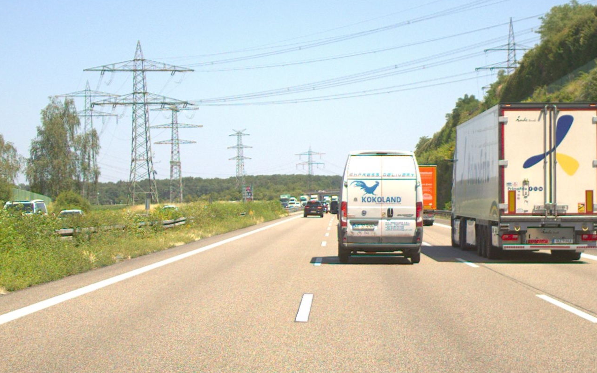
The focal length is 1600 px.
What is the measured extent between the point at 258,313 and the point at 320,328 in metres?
2.52

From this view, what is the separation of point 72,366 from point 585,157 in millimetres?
26133

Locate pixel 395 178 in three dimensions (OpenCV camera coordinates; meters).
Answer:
(2.27, -0.18, 37.50)

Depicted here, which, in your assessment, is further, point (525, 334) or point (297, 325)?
point (297, 325)

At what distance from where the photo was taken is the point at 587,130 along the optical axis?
127 ft

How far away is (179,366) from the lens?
14.5 m

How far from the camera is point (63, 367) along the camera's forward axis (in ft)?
47.2

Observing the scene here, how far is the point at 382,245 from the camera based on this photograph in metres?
37.4

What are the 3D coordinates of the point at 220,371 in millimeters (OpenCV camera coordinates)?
(-691, 1615, 14084)

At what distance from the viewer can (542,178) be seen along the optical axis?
127ft

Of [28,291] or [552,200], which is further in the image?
[552,200]

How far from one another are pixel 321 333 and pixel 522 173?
835 inches

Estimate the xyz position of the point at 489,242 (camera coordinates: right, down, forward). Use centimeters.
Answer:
(546, 159, 4574)

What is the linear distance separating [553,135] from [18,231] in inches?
552

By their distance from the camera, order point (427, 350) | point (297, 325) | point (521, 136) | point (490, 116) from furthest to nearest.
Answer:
point (490, 116) → point (521, 136) → point (297, 325) → point (427, 350)

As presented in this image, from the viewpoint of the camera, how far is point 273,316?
2053 cm

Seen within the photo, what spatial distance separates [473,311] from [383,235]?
15.8m

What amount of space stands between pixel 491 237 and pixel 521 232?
234 inches

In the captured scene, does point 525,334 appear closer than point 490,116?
Yes

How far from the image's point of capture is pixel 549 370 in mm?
14266

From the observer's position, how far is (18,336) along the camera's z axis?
58.1ft

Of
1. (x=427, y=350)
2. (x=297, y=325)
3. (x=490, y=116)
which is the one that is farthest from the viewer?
(x=490, y=116)

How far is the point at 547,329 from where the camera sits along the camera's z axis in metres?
18.8
